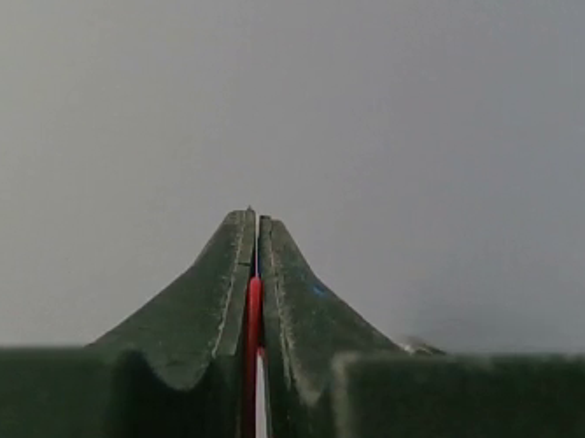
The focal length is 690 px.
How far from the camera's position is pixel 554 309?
0.57 meters

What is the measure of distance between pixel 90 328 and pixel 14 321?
54mm

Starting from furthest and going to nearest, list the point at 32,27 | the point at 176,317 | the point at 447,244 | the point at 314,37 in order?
the point at 447,244 > the point at 314,37 > the point at 32,27 > the point at 176,317

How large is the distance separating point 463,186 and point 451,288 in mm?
80

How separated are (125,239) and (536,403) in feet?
1.62

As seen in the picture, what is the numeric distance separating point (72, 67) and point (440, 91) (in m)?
0.28

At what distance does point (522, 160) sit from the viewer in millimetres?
550

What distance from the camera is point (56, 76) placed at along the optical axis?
1.590 feet

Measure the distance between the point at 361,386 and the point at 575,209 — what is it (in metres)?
0.57

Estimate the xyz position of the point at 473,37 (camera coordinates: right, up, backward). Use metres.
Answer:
(0.142, 0.142, -0.532)

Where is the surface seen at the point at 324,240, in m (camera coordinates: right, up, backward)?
(0.025, -0.016, -0.534)

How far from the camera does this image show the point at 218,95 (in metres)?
0.51

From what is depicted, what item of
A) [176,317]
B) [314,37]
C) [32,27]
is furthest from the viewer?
[314,37]

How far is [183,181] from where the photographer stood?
0.51 meters

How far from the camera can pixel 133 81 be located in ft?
1.62

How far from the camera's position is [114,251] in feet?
1.67

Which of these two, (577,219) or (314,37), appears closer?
(314,37)

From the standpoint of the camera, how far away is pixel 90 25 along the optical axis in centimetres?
48.4

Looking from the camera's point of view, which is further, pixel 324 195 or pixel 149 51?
pixel 324 195

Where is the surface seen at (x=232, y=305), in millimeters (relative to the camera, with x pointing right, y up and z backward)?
(-8, -11, -93)

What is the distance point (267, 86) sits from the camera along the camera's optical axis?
512mm

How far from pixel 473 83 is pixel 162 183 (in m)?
0.25
